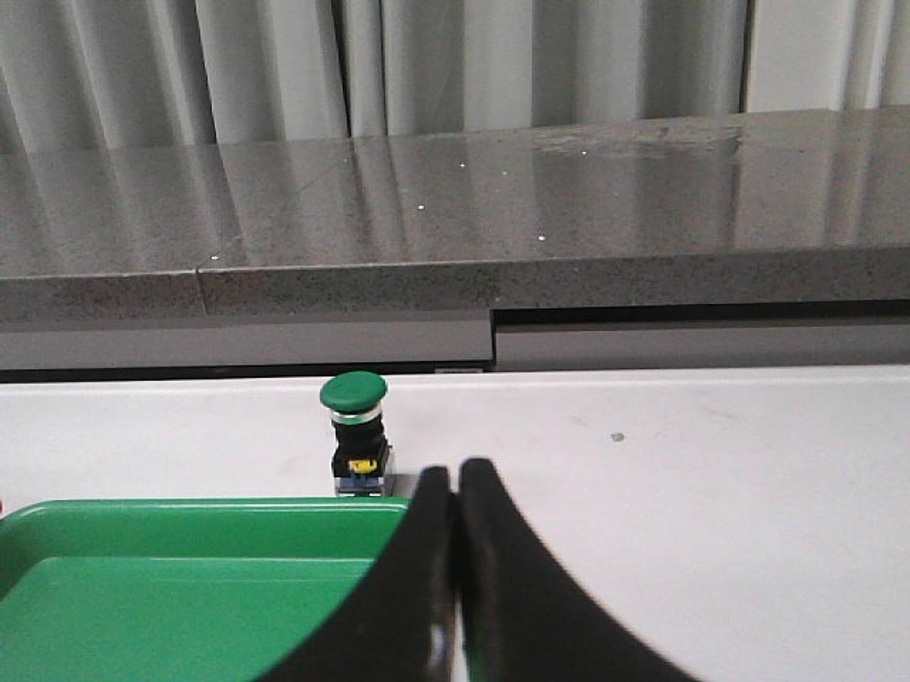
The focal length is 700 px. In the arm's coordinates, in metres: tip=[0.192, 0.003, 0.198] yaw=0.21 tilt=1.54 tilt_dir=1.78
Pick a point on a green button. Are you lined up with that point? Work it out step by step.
Green button: pixel (349, 394)
Spot straight below the gripper: below the image
Error right in the image ≈ -0.070 m
Error up in the image ≈ 0.254 m
Image right, in the arm's axes = (cos(yaw), sin(yaw)) = (cos(0.21), sin(0.21)) = (0.978, 0.208)
Image up, in the arm's axes = (-sin(yaw), cos(yaw)) = (-0.208, 0.978)
Move = error right × image right + error up × image up = -0.070 × (0.978, 0.208) + 0.254 × (-0.208, 0.978) = (-0.121, 0.234) m
Goal = tip + move = (0.192, 0.003) + (-0.121, 0.234) = (0.071, 0.237) m
Distance to move = √((-0.121)² + 0.234²) = 0.263 m
Lined up (within 0.02 m)? 0.263 ≥ 0.02, so no
